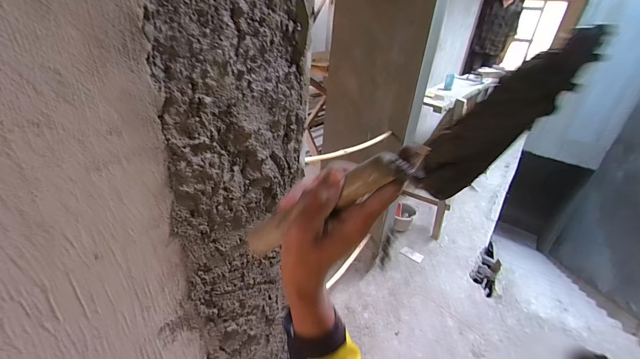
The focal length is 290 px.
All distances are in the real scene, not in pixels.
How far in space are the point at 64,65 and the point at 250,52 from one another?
289 mm

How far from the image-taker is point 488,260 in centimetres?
240.4

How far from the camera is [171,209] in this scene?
54.3 cm

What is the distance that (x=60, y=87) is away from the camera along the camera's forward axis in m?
0.36

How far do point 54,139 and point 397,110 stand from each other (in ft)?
4.18

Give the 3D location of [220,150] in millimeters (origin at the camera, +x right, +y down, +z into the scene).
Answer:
(-197, -58, 580)

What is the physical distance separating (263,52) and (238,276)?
55.1 cm

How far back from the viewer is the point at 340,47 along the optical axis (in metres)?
1.47

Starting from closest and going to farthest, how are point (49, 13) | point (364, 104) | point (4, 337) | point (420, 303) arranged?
point (49, 13)
point (4, 337)
point (364, 104)
point (420, 303)

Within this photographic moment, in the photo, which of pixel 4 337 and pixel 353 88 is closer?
pixel 4 337

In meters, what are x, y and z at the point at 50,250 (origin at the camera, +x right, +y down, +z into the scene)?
(-0.380, 0.101, 0.413)

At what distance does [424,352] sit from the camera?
63.48 inches

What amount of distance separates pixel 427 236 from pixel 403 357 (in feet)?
3.13

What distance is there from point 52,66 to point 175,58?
154 mm

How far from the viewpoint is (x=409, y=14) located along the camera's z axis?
1185mm

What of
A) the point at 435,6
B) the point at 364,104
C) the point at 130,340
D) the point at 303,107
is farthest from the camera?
the point at 364,104

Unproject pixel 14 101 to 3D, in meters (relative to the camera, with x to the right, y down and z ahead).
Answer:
(-0.348, -0.089, 0.333)

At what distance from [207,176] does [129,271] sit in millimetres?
213

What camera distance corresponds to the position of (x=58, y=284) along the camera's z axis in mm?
438

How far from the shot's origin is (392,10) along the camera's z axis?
1223mm

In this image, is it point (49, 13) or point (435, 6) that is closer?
point (49, 13)

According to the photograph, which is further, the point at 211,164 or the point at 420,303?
the point at 420,303

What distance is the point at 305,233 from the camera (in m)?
0.25
